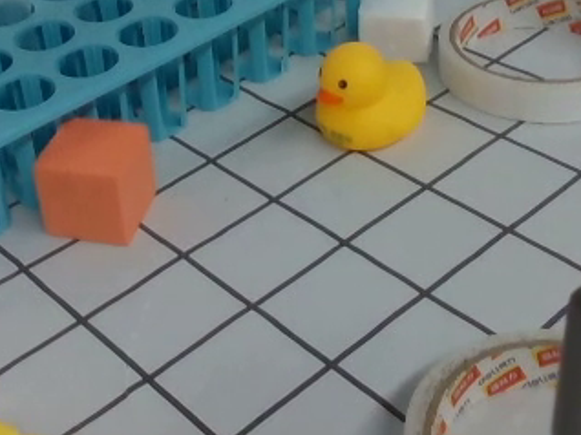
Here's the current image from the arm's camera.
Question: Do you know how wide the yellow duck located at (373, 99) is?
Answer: 48 mm

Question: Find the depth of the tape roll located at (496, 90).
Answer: 494 mm

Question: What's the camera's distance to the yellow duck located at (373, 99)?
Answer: 474 mm

